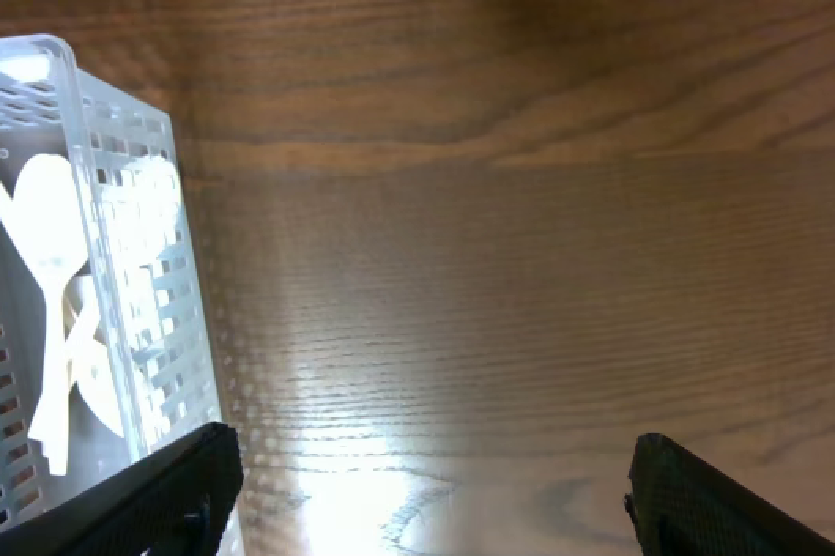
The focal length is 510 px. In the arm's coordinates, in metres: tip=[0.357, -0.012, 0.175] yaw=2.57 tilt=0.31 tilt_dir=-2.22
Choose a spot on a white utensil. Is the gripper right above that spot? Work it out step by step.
White utensil: pixel (38, 214)
Spot straight below the gripper: (425, 306)
Error right in the image ≈ -0.193 m
Error up in the image ≈ 0.048 m
Image right, in the arm's axes = (cos(yaw), sin(yaw)) = (cos(2.57), sin(2.57)) = (-0.841, 0.541)
Image up, in the arm's axes = (-sin(yaw), cos(yaw)) = (-0.541, -0.841)
Move = error right * image right + error up * image up = -0.193 * (-0.841, 0.541) + 0.048 * (-0.541, -0.841) = (0.136, -0.145) m
New position = tip + move = (0.357, -0.012) + (0.136, -0.145) = (0.493, -0.157) m
Distance to move = sqrt(0.136^2 + (-0.145)^2) = 0.199 m
Lined up (within 0.02 m)? 0.199 >= 0.02, so no
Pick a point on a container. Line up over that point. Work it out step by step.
Container: pixel (21, 107)
Spot straight below the gripper: (425, 306)
Error right in the image ≈ -0.181 m
Error up in the image ≈ 0.095 m
Image right, in the arm's axes = (cos(yaw), sin(yaw)) = (cos(2.57), sin(2.57)) = (-0.841, 0.541)
Image up, in the arm's axes = (-sin(yaw), cos(yaw)) = (-0.541, -0.841)
Move = error right * image right + error up * image up = -0.181 * (-0.841, 0.541) + 0.095 * (-0.541, -0.841) = (0.101, -0.178) m
New position = tip + move = (0.357, -0.012) + (0.101, -0.178) = (0.458, -0.190) m
Distance to move = sqrt(0.101^2 + (-0.178)^2) = 0.205 m
Lined up before moving (within 0.02 m)? 0.205 >= 0.02, so no
